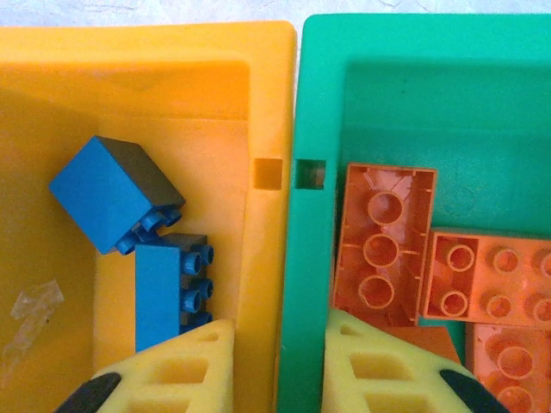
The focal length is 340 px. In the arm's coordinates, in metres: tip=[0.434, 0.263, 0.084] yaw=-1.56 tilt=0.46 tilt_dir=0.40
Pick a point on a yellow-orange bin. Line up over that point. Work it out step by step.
Yellow-orange bin: pixel (172, 52)
Going straight down, the gripper lands at: (276, 335)
Gap right in the picture ≈ -0.022 m
Gap up in the picture ≈ 0.073 m
Picture right, in the arm's axes = (cos(yaw), sin(yaw)) = (cos(-1.56), sin(-1.56)) = (0.011, -1.000)
Picture up, in the arm's axes = (-sin(yaw), cos(yaw)) = (1.000, 0.011)
Move = gap right × picture right + gap up × picture up = -0.022 × (0.011, -1.000) + 0.073 × (1.000, 0.011) = (0.073, 0.023) m
Goal = tip + move = (0.434, 0.263) + (0.073, 0.023) = (0.507, 0.286) m
Distance to move = √(0.073² + 0.023²) = 0.077 m
Lined up before the move (within 0.02 m)? 0.077 ≥ 0.02, so no
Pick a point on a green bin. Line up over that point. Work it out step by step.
Green bin: pixel (387, 40)
Going straight down, the gripper lands at: (276, 335)
Gap right in the picture ≈ 0.027 m
Gap up in the picture ≈ 0.071 m
Picture right, in the arm's axes = (cos(yaw), sin(yaw)) = (cos(-1.56), sin(-1.56)) = (0.011, -1.000)
Picture up, in the arm's axes = (-sin(yaw), cos(yaw)) = (1.000, 0.011)
Move = gap right × picture right + gap up × picture up = 0.027 × (0.011, -1.000) + 0.071 × (1.000, 0.011) = (0.071, -0.026) m
Goal = tip + move = (0.434, 0.263) + (0.071, -0.026) = (0.505, 0.237) m
Distance to move = √(0.071² + (-0.026)²) = 0.076 m
Lined up before the move (within 0.02 m)? 0.076 ≥ 0.02, so no
